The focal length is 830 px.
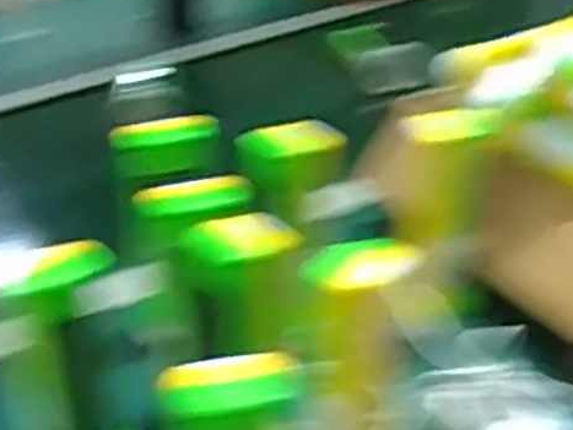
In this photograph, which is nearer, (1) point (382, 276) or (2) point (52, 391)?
(1) point (382, 276)

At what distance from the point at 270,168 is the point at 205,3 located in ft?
3.155

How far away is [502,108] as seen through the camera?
58.5 cm

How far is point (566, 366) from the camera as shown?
591 millimetres

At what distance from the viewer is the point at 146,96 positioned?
3.187 feet

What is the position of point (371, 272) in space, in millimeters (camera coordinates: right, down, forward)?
(43, 29, 421)

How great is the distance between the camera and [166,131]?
0.531 meters

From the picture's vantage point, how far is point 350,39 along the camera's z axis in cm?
115.3

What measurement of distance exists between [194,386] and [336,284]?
98 millimetres

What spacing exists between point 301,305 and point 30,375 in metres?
0.171

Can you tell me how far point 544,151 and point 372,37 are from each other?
61.7 cm

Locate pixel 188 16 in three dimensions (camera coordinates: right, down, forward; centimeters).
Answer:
(-16.3, -32.9, 137.5)

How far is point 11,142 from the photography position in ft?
2.978

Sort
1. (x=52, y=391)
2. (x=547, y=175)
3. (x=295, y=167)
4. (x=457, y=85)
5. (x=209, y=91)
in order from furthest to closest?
(x=209, y=91) → (x=457, y=85) → (x=547, y=175) → (x=295, y=167) → (x=52, y=391)

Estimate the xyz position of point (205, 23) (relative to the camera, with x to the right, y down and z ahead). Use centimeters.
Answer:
(-13.8, -32.5, 140.9)

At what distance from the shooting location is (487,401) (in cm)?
53.1

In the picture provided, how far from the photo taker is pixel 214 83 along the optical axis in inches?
40.63

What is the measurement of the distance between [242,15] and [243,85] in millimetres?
501

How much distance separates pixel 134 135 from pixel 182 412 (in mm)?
233

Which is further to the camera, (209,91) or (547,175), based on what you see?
(209,91)

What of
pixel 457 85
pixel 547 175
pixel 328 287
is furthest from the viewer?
pixel 457 85

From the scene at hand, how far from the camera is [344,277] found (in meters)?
0.415

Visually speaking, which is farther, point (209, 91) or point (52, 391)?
point (209, 91)
